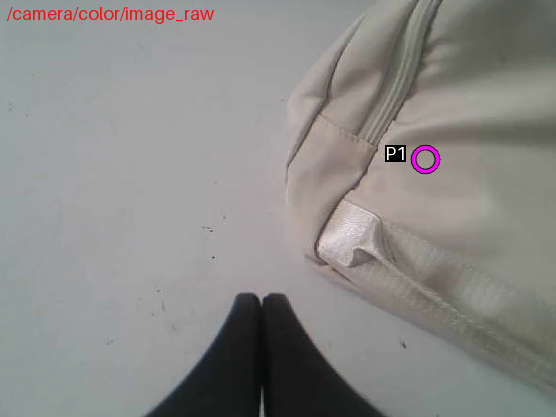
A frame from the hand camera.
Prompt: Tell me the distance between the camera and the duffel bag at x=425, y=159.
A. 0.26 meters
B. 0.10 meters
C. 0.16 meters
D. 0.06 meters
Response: A. 0.26 meters

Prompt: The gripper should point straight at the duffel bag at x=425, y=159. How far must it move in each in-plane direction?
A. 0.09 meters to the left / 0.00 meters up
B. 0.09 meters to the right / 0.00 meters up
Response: B. 0.09 meters to the right / 0.00 meters up

